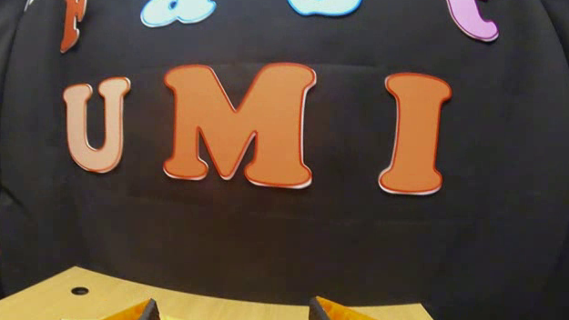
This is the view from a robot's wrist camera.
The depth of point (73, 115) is 66 cm.
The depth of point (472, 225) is 64 cm.
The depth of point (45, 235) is 63 cm.
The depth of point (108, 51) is 65 cm.
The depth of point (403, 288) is 67 cm.
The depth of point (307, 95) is 62 cm.
